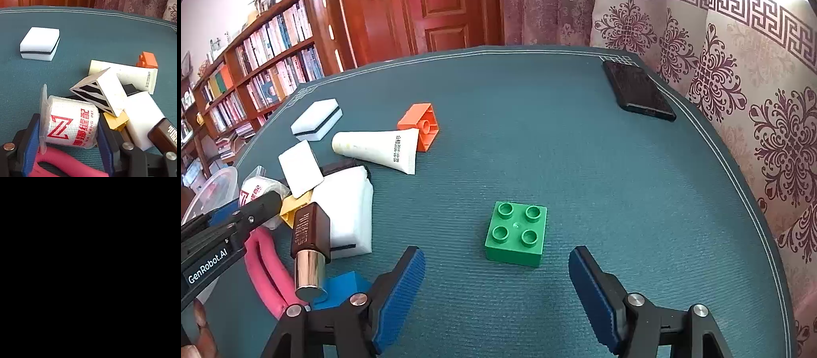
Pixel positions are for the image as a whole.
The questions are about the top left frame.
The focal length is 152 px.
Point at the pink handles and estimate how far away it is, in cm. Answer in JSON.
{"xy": [83, 176], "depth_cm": 10.5}
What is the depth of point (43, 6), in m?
0.41
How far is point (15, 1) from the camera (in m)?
0.95
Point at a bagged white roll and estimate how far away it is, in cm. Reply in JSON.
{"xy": [71, 125], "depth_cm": 10.4}
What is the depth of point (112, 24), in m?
0.35
